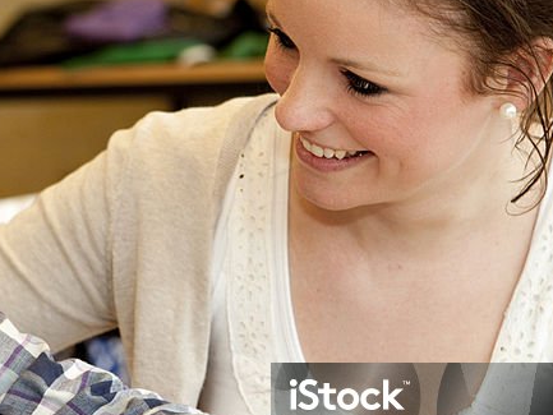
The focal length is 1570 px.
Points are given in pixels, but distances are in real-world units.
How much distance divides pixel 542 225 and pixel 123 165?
38cm

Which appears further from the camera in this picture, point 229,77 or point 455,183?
point 229,77

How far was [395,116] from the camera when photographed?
1.24 m

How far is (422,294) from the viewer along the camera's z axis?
4.64ft

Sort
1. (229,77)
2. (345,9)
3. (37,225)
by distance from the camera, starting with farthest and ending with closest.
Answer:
(229,77)
(37,225)
(345,9)

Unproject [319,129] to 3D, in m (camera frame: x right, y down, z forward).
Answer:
(0.03, -0.06, 1.25)

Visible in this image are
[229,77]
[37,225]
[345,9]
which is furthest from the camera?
[229,77]

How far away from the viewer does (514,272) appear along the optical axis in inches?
55.2

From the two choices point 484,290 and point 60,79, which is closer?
point 484,290

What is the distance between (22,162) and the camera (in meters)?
5.13

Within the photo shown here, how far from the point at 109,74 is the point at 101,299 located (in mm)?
2651

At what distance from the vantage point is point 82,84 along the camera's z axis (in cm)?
407

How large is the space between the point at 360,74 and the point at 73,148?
12.9 ft

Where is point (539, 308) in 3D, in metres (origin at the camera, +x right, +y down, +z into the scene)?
(0.22, 0.09, 1.37)

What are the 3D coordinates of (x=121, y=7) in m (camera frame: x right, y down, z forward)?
(-0.43, -0.56, 4.43)

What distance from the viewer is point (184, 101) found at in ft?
13.4

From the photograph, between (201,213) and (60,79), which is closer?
(201,213)

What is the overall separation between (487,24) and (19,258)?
0.47 m

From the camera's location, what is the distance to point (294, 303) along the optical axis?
142 cm

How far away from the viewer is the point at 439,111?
49.7 inches

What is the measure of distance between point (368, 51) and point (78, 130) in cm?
393

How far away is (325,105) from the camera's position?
4.05ft

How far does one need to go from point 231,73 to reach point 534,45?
2.67m
